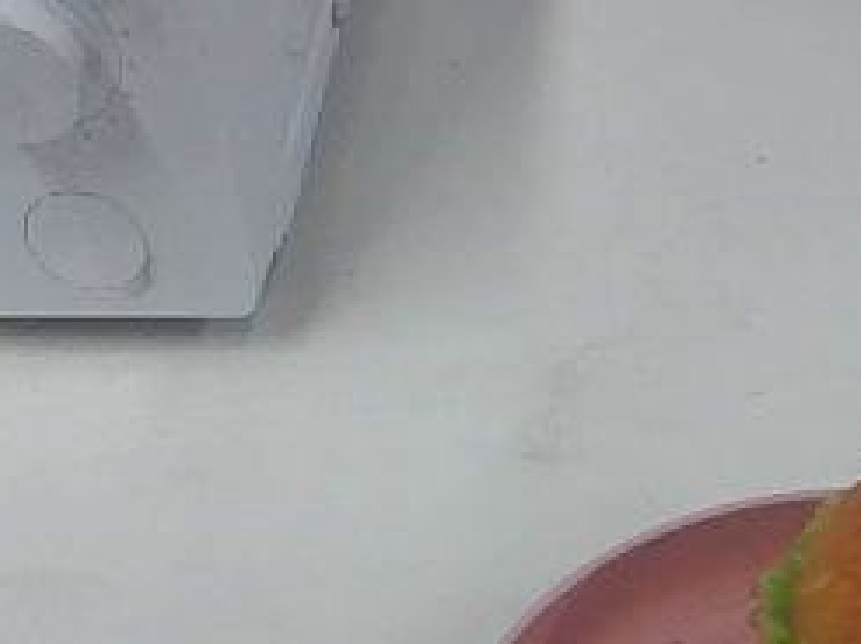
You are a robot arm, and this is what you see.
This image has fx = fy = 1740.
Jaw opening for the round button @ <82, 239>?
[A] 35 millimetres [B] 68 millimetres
A
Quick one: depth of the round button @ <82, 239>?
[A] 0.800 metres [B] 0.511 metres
B
